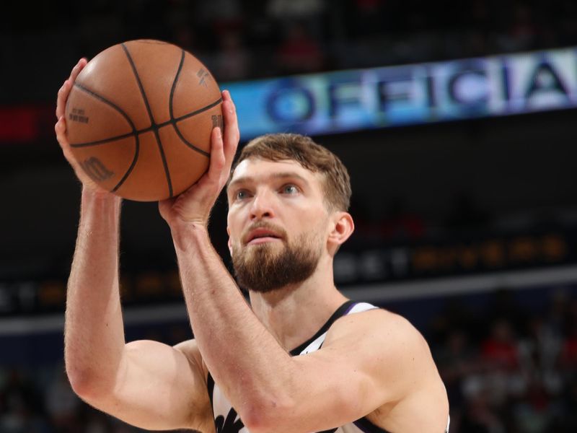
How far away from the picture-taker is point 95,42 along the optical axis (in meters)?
11.0

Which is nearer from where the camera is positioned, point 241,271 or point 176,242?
point 176,242

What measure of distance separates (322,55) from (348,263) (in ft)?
8.42

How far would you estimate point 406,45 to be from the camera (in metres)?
10.9

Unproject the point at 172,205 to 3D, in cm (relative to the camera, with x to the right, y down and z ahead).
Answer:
(-36, -3, 273)

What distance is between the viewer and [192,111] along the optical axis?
2.71 m

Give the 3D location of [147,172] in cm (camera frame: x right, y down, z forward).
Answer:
(-43, -13, 267)

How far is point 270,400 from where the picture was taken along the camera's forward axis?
99.4 inches

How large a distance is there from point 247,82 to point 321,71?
3.00 feet

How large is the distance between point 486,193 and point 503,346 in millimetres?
4412

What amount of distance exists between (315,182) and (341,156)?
9917mm

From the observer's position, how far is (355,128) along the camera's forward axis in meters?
10.9

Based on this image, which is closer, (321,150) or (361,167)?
(321,150)

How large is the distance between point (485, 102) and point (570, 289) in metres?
2.50

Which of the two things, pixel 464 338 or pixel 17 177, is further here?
pixel 17 177

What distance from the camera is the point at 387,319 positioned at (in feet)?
9.81

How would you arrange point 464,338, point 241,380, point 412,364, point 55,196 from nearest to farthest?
point 241,380
point 412,364
point 464,338
point 55,196

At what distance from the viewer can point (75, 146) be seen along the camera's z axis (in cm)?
272

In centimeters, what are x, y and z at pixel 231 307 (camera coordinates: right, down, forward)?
(-17, 26, 256)

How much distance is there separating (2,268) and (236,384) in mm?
11462

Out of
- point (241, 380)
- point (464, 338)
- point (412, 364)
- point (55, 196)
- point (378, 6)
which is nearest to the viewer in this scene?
point (241, 380)

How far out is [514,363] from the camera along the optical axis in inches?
364

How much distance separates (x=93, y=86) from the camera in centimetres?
271
